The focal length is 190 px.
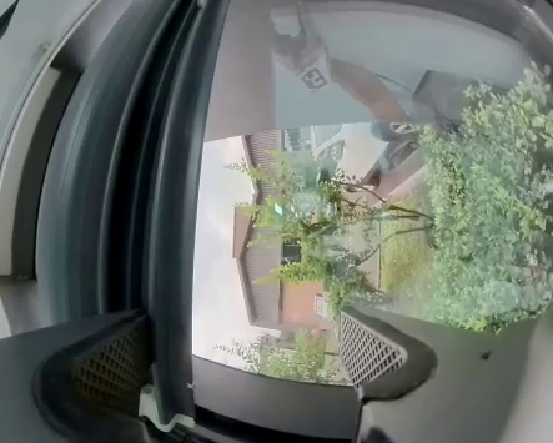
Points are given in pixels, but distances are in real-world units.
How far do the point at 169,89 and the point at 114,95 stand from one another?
2.9cm

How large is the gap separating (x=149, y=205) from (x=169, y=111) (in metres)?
0.05

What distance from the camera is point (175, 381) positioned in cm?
6.0

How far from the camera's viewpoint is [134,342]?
50 mm

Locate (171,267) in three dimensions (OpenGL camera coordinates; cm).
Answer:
(-4.2, -1.9, -6.9)

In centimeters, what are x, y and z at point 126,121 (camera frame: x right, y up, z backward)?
(-6.9, 4.8, -6.6)

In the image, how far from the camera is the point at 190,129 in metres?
0.08

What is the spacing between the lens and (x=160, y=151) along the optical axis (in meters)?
0.07

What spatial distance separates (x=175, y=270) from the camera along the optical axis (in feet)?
0.23

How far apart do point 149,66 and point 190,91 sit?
0.03m

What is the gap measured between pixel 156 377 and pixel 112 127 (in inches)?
4.49

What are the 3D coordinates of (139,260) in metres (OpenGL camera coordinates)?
(-0.058, -0.017, -0.068)

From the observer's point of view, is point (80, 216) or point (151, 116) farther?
point (151, 116)

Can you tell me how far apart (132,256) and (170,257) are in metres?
0.02

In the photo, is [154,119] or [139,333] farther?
[154,119]

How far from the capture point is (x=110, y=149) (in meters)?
0.06

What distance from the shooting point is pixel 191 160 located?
0.254ft

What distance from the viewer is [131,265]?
0.07m

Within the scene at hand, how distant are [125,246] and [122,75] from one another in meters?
0.09

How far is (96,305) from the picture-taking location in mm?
53
